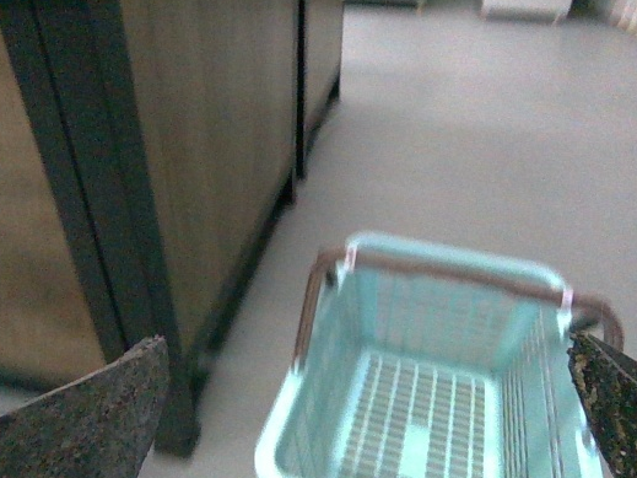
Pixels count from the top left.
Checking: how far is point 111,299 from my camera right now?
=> 46.2 centimetres.
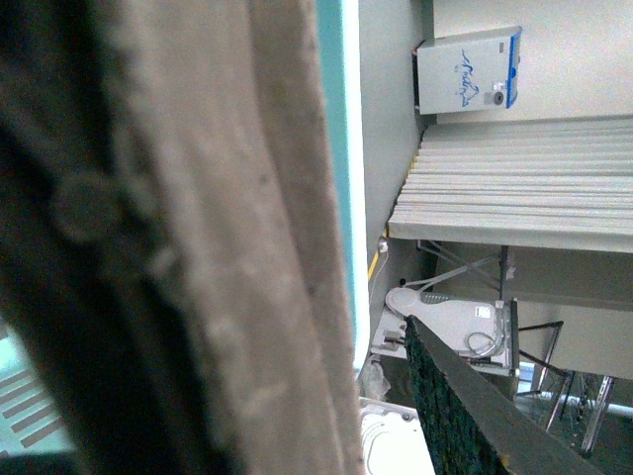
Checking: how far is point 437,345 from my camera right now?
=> 8.9 centimetres.
